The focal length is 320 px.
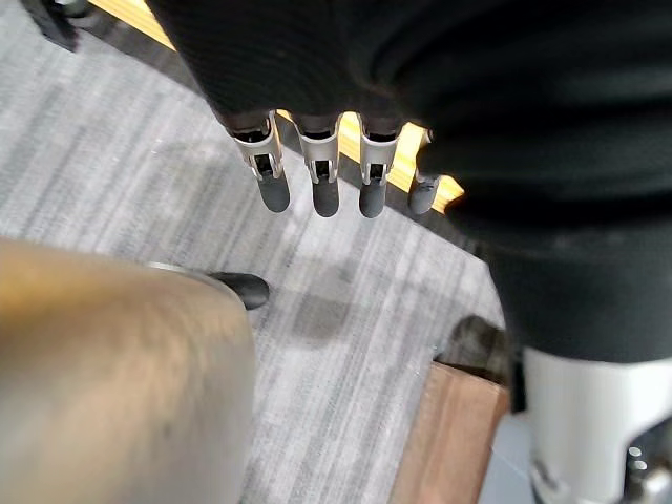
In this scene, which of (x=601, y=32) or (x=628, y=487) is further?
(x=628, y=487)

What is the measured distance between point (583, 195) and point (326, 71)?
0.194ft

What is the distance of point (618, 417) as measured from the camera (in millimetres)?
59

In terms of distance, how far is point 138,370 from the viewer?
0.329 ft

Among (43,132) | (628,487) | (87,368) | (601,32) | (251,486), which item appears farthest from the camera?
(251,486)

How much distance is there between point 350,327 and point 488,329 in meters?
0.350

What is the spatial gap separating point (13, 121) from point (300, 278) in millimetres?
494

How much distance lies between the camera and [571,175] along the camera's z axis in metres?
0.048

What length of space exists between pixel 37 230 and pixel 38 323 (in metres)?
0.544

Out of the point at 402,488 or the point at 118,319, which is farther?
the point at 402,488

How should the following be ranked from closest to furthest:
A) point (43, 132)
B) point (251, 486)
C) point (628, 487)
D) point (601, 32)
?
point (601, 32) < point (628, 487) < point (43, 132) < point (251, 486)

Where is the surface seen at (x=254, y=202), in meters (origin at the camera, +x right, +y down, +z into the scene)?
(-0.164, -0.109, 0.565)

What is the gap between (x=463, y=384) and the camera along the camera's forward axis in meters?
0.572

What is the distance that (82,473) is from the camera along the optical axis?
76 mm

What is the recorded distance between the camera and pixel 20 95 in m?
0.461

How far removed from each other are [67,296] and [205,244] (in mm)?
469

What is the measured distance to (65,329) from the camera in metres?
0.085

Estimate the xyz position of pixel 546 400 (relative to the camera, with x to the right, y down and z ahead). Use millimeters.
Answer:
(43, 30, 69)

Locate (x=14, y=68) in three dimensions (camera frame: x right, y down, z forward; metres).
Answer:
(-0.503, -0.294, 0.461)

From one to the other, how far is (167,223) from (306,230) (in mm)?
231

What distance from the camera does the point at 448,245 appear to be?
71.1 centimetres

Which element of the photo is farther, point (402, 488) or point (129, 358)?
point (402, 488)

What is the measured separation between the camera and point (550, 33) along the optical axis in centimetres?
4.2
